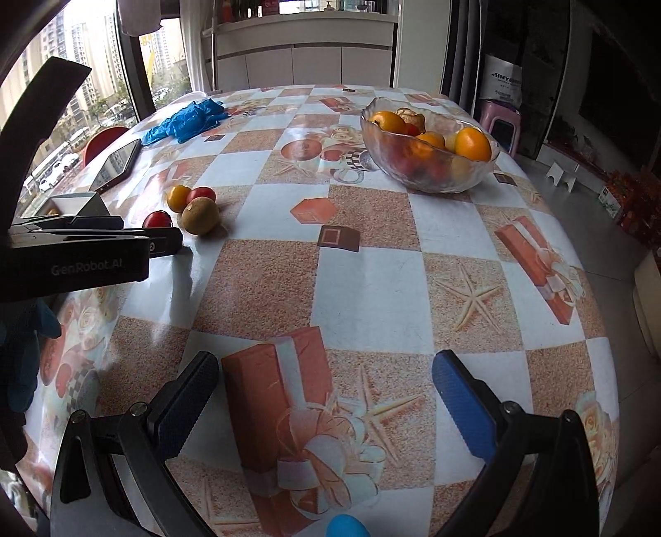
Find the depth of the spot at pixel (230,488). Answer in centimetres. 7.7 centimetres
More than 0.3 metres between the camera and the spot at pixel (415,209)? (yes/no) no
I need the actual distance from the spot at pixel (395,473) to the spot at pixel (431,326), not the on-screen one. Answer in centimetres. 7.5 centimetres
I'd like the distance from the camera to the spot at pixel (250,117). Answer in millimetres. 311 millimetres
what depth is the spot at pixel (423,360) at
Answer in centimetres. 11.2 centimetres
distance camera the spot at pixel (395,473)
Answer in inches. 3.2 inches
